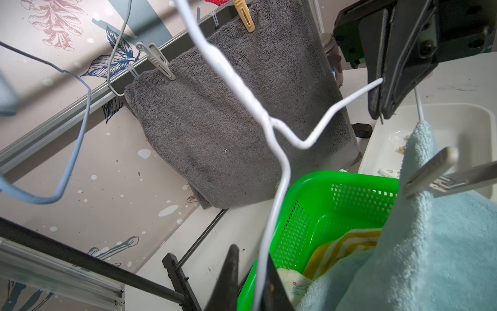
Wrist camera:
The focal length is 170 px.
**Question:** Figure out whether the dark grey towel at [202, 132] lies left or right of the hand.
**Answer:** The dark grey towel at [202, 132] is positioned to the gripper's left.

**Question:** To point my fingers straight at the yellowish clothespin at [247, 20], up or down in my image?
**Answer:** To face the yellowish clothespin at [247, 20] head-on, the arm should shift in its camera frame up.

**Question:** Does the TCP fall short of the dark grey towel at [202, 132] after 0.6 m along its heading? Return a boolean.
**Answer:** false

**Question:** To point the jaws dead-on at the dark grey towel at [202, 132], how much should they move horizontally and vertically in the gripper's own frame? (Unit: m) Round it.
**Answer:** The sideways and vertical offset from the gripper's axis to the dark grey towel at [202, 132] is 0.10 m left and 0.05 m down.

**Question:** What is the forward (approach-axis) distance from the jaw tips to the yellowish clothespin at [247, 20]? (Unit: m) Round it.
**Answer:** The approach-axis offset between the TCP and the yellowish clothespin at [247, 20] is 0.26 m.

